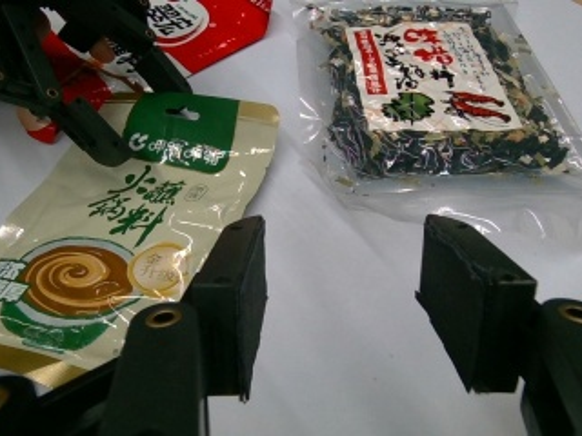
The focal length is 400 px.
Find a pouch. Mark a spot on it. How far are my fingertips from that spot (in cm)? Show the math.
Where the fingertips would meet: at (341, 241), depth: about 11.2 cm
Pouch: at (99, 246), depth: about 19.7 cm
Ahead = object depth - fingertip depth = 19.7 - 11.2 = 8.5 cm
Right of the fingertips: about -11.5 cm
Down from the fingertips: about 0.8 cm
Total distance = sqrt(ahead^2 + right^2 + down^2) = sqrt(8.5^2 + (-11.5)^2 + 0.8^2) = 14.3 cm
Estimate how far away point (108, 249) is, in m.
0.20
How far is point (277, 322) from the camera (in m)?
0.19
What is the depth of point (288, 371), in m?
0.18
